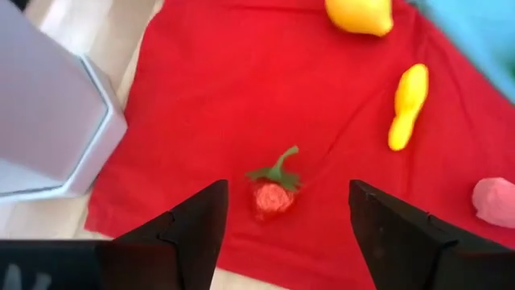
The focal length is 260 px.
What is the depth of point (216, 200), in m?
0.10
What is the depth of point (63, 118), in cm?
16.3
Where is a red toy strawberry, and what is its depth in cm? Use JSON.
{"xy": [274, 189], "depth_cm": 17.1}
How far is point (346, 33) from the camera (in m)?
0.21
